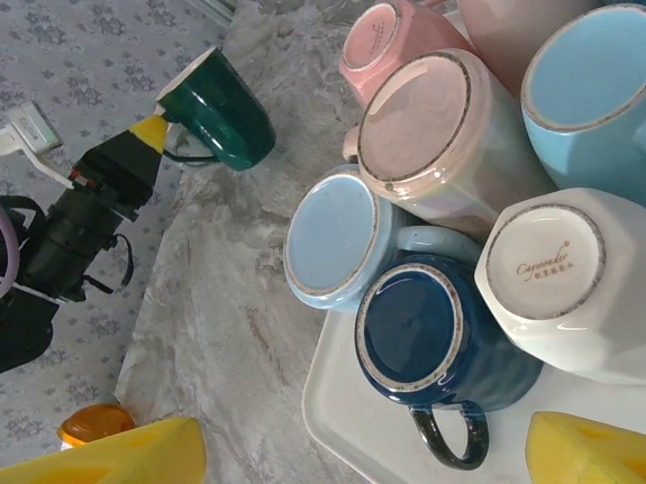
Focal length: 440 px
To put the white mug at 562,275 dead centre, is aiming the camera a bit more to the right the correct fix?
(A) no
(B) yes

B

In a camera frame with z pointing forward, is the z-offset from the light blue mug at 331,242 to the white mug at 562,275 negative or positive?
(A) positive
(B) negative

B

For someone behind the camera facing the same way, is the white mug at 562,275 on their left-hand side?
(A) yes
(B) no

B

If the two were slid sideways, each keeping its distance from the camera, until they overlapped in the picture, which of the light blue mug at 331,242 or the white mug at 562,275 would be partly hidden?
(A) the light blue mug
(B) the white mug

A

